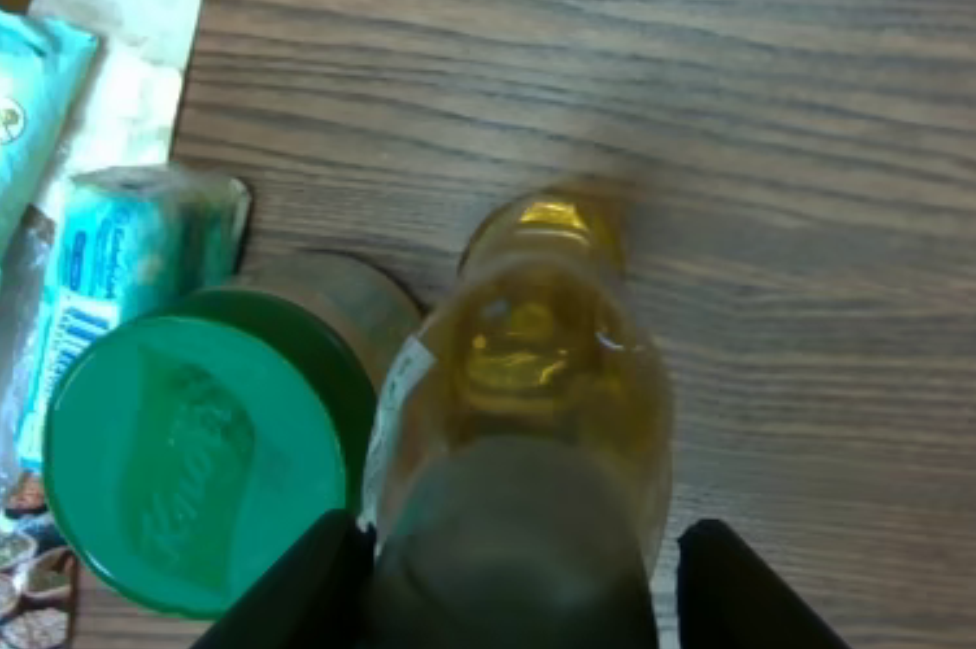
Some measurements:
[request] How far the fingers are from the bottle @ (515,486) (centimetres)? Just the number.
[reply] 1.7
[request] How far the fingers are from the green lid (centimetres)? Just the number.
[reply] 10.0
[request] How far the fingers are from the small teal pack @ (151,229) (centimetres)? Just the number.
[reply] 14.6
